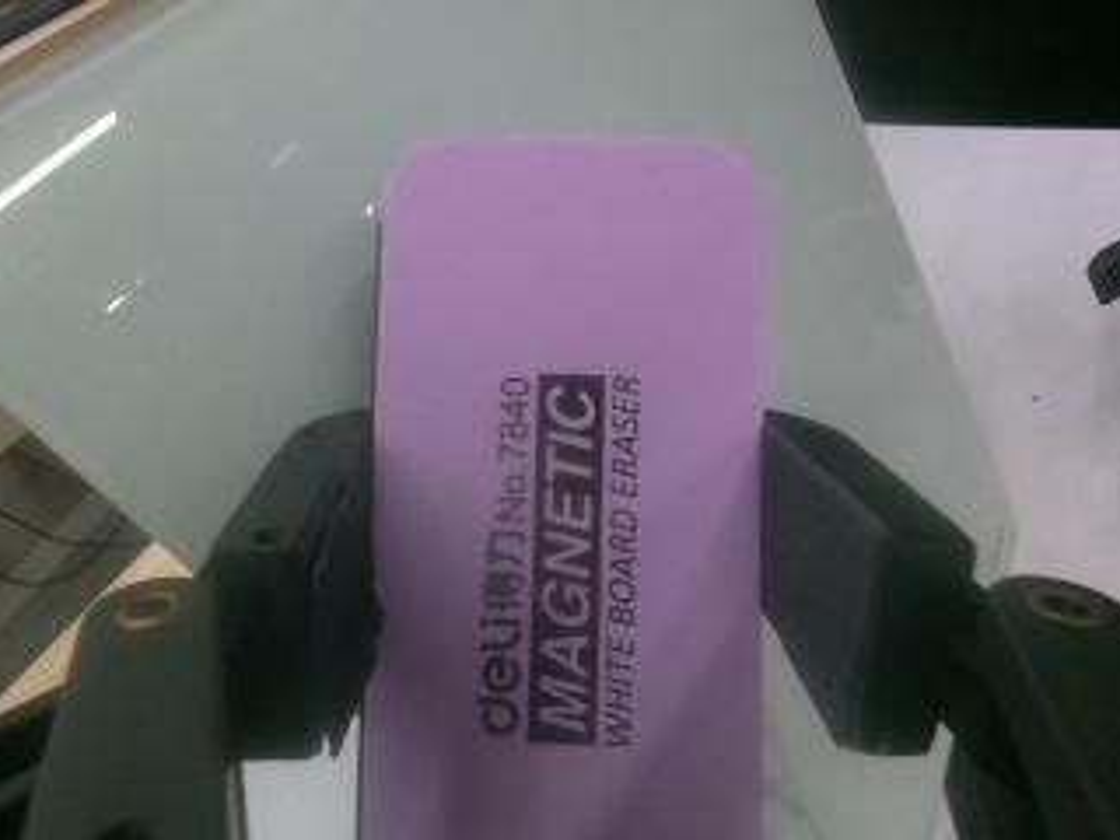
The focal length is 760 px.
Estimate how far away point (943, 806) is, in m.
0.250
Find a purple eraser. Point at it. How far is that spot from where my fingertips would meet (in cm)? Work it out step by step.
Where the fingertips would meet: pixel (551, 470), depth: about 11.4 cm
Purple eraser: pixel (561, 712), depth: about 8.0 cm
Ahead = object depth - fingertip depth = 8.0 - 11.4 = -3.4 cm
Right of the fingertips: about -0.2 cm
Down from the fingertips: about 2.3 cm
Distance = sqrt(ahead^2 + right^2 + down^2) = sqrt((-3.4)^2 + (-0.2)^2 + 2.3^2) = 4.1 cm
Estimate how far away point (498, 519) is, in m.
0.083
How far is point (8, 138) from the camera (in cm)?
9.5
